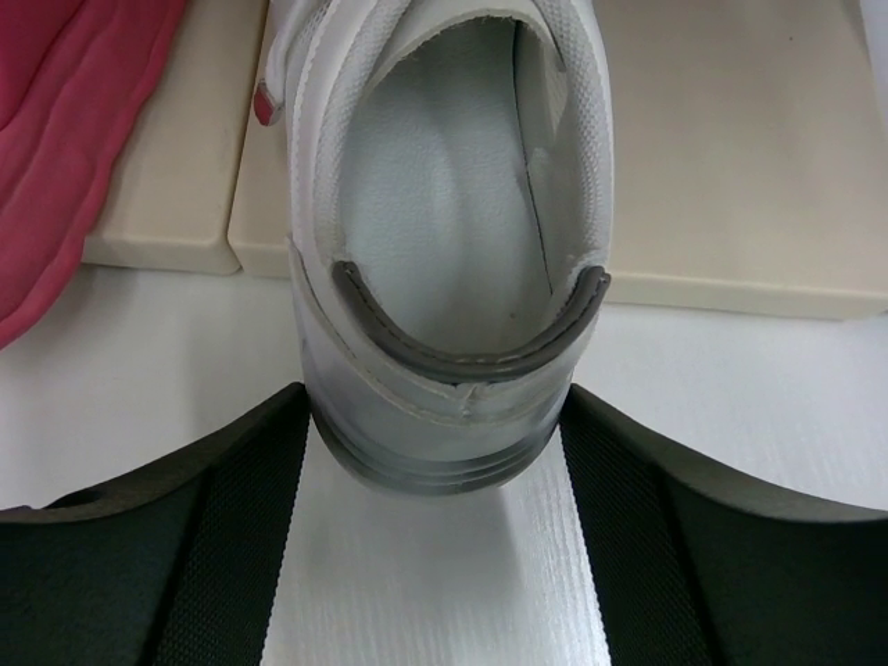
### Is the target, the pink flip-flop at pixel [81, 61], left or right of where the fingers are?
Left, I think.

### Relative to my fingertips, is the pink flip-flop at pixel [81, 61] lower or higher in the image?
The pink flip-flop at pixel [81, 61] is higher in the image.

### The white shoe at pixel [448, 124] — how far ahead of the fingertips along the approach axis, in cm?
Roughly 6.9 centimeters.

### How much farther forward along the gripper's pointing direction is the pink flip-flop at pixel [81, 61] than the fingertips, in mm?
The pink flip-flop at pixel [81, 61]: 71 millimeters.

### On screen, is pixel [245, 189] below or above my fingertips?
In the photo, pixel [245, 189] is above the fingertips.

